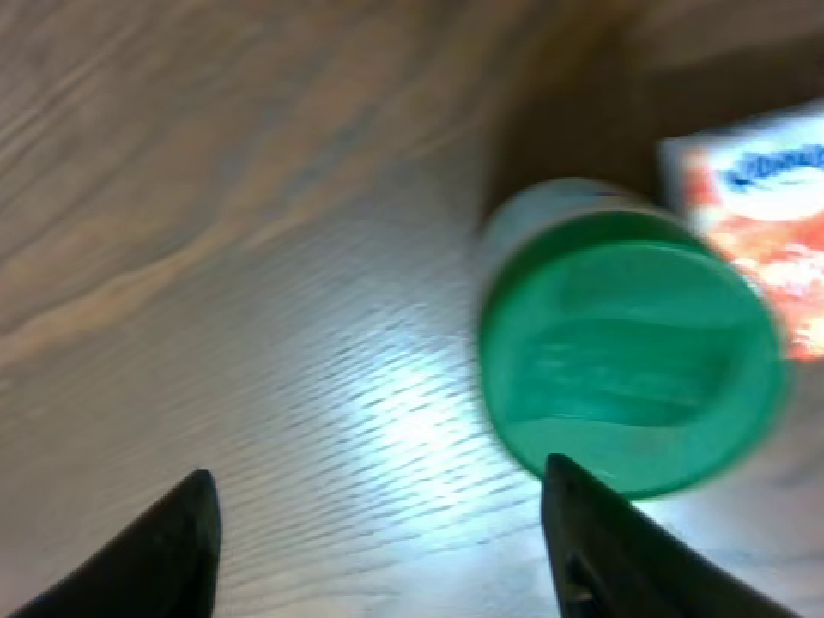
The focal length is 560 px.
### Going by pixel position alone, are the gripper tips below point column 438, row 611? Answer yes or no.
No.

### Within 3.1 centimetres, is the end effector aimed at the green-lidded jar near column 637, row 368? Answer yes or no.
No

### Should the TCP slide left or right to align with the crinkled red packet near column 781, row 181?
Right!

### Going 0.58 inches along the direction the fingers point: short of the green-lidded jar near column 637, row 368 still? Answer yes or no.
Yes

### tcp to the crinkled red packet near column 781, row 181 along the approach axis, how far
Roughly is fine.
Something like 3 inches.

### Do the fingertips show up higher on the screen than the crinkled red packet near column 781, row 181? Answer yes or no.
No.

